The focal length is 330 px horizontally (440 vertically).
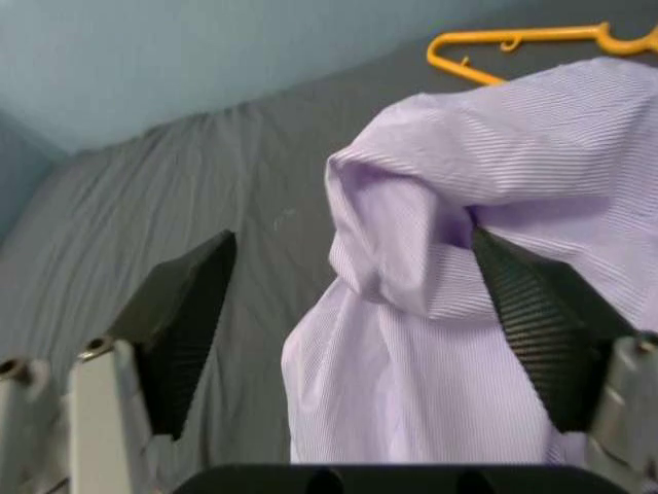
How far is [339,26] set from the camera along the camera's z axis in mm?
617

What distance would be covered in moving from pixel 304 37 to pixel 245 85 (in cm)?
18.4

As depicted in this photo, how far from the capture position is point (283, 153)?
58.4cm

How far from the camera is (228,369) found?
16.73 inches

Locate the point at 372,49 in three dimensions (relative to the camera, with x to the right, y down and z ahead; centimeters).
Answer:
(8.8, -28.2, 63.2)

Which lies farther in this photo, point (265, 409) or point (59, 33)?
point (59, 33)

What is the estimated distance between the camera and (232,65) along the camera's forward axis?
73.0 centimetres

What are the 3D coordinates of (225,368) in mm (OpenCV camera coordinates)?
(-130, 116, 428)

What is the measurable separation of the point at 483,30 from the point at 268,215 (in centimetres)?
39.5

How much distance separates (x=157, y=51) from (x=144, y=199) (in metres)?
0.259

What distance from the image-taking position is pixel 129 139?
38.64 inches

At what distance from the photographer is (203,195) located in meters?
0.633

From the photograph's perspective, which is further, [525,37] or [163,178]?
[163,178]

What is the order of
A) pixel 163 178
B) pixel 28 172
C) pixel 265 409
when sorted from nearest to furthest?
pixel 265 409 → pixel 163 178 → pixel 28 172

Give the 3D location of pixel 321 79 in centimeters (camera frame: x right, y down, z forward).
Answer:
(-1.1, -25.4, 67.2)

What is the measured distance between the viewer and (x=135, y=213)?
2.303ft

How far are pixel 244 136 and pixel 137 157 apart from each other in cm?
34.8

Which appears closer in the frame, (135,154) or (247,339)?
(247,339)

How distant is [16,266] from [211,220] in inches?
25.21

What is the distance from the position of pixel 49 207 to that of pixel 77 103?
0.763 feet

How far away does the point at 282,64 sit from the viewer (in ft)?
2.293

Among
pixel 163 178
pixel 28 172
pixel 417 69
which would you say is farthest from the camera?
pixel 28 172

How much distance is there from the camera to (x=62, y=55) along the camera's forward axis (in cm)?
82.6
